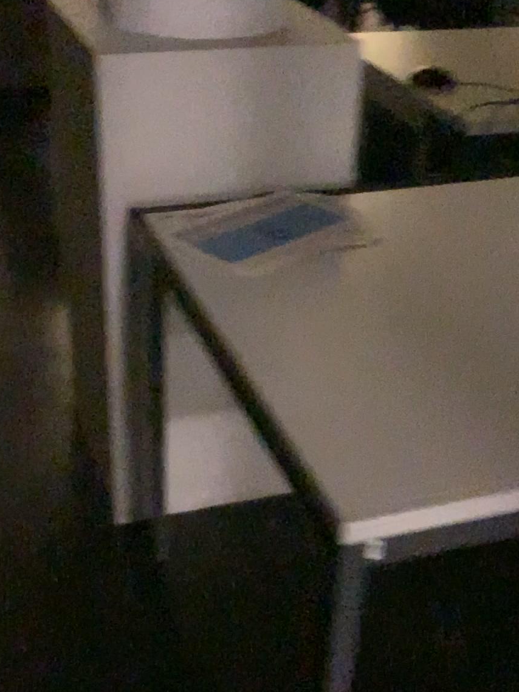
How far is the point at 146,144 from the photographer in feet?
5.41

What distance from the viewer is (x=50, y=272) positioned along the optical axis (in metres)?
3.01

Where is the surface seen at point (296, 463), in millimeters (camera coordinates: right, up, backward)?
(39, -124, -1020)

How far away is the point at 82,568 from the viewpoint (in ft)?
6.26

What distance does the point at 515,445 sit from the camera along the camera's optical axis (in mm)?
1060

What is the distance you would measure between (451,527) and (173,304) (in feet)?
1.83

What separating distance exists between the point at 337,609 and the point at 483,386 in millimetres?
321

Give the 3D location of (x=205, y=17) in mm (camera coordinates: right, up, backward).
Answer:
(-91, 551, -1652)

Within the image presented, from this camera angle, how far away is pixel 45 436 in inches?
89.3

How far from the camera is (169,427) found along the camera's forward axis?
195 cm

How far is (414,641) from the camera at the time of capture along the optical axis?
1.79 m

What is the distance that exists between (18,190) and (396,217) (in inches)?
87.5

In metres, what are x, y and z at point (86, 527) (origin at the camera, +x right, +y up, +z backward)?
(-0.36, -0.38, -2.01)

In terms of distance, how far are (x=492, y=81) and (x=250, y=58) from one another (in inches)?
36.1

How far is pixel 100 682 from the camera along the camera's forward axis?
5.46 feet

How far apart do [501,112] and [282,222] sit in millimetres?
840

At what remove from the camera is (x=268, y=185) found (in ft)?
5.79

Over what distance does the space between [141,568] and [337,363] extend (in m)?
0.90
